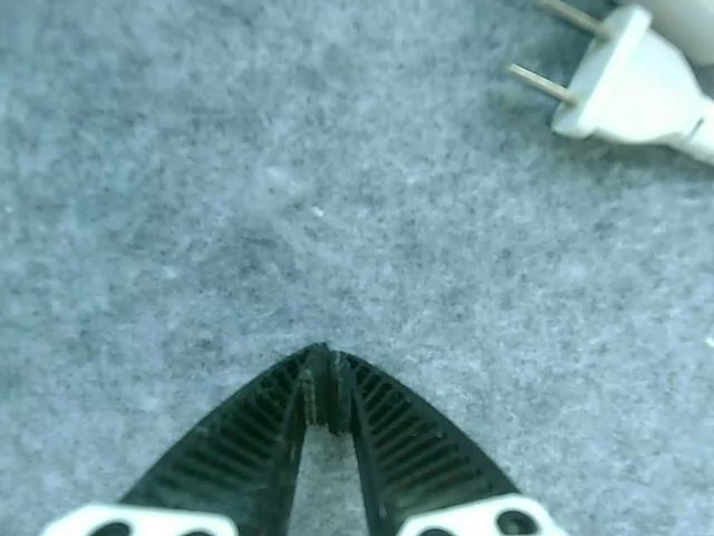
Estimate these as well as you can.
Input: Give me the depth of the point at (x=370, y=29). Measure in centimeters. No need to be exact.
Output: 10 centimetres
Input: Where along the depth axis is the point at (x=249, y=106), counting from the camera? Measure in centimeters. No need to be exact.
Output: 10 centimetres
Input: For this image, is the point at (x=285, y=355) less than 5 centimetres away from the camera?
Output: no
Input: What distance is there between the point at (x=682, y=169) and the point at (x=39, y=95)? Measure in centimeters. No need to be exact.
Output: 14 centimetres
